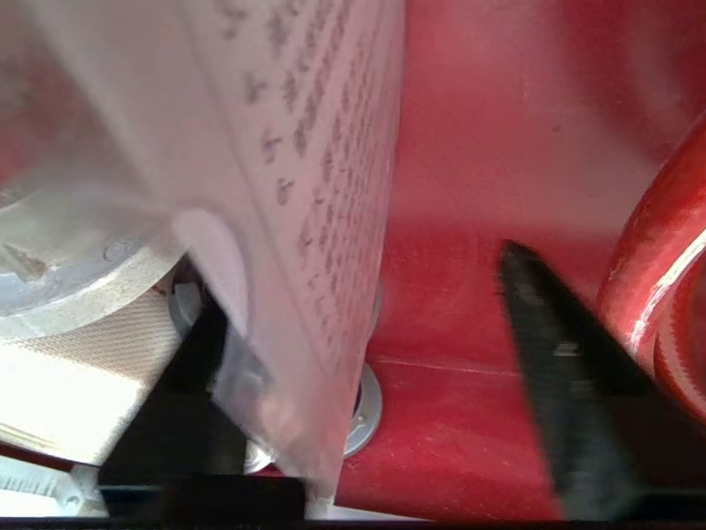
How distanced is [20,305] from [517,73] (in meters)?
0.20

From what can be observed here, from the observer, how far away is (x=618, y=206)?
252 millimetres

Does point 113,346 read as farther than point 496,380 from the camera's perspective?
No

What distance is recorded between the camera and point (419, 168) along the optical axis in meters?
0.25

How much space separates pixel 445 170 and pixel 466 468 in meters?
0.32

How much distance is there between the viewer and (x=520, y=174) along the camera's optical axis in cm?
24.5

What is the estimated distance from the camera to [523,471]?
1.447 ft

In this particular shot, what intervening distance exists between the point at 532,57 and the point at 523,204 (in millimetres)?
95

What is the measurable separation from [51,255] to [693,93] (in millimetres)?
239

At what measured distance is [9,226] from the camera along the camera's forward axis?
130 millimetres

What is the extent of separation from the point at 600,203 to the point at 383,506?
1.081 feet

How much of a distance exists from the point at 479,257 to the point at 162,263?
0.21 m

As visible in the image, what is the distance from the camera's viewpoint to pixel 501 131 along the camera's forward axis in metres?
0.22

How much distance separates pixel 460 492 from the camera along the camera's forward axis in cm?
43.9

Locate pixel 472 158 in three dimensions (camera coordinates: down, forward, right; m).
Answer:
(-0.054, 0.240, 0.060)

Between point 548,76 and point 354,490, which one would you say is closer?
point 548,76

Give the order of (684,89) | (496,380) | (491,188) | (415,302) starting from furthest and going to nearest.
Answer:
(496,380) > (415,302) > (491,188) > (684,89)

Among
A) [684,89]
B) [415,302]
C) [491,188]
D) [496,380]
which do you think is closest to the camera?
[684,89]

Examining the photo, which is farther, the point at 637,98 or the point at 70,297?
the point at 637,98

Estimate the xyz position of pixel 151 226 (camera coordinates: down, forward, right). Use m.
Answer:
(-0.012, 0.147, -0.063)

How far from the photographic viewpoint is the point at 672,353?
0.580 ft

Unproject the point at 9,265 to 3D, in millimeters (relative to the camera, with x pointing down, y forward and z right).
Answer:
(0, 139, -101)

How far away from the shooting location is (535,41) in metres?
0.18
